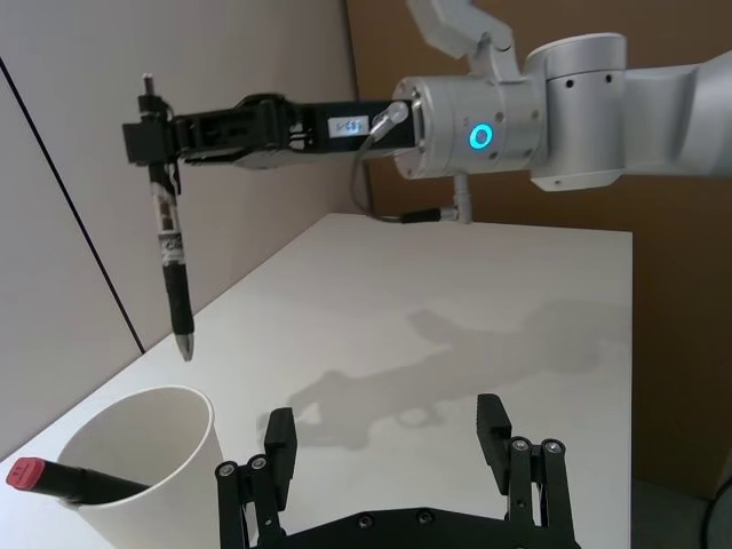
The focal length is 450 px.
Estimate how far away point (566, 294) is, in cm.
53.4
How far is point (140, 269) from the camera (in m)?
0.52
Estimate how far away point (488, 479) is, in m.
0.33
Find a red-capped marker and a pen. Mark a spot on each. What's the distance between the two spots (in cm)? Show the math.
Red-capped marker: at (64, 480), depth: about 21.3 cm
Pen: at (168, 256), depth: about 23.0 cm
Gap across the image: about 11.6 cm
Depth gap = 23.0 - 21.3 = 1.7 cm
Straight-line distance = sqrt(gap across the image^2 + depth gap^2) = sqrt(11.6^2 + 1.7^2) = 11.7 cm
